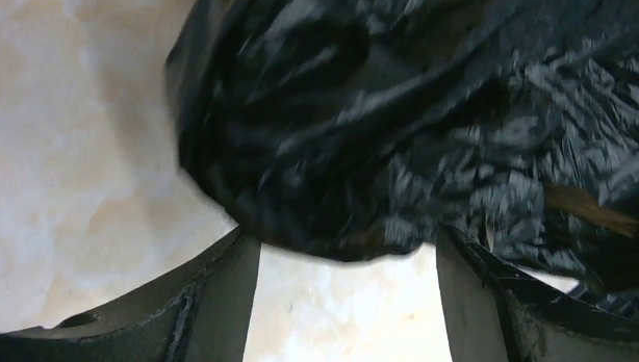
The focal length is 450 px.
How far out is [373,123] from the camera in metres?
0.13

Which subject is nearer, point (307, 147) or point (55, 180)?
point (307, 147)

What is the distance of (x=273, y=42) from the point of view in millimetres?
126

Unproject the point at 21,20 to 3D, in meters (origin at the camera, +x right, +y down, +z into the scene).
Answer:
(-0.093, -0.050, 0.144)

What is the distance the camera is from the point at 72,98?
15.4 centimetres

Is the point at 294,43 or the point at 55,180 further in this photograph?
the point at 55,180

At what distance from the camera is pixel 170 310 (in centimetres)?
8.3

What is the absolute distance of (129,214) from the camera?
0.556ft

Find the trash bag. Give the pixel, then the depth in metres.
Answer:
(461, 87), 0.142 metres

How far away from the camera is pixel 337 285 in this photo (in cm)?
22.5

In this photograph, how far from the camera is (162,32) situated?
6.53 inches

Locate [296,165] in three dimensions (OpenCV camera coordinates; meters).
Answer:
(-0.007, -0.004, 0.135)

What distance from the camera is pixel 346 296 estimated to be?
0.751 feet

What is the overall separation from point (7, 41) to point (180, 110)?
6.5cm

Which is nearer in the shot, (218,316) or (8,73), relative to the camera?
(218,316)

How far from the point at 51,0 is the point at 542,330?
0.17m

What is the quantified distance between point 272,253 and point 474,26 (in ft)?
0.41

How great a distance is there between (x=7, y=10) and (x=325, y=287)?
16.4 cm
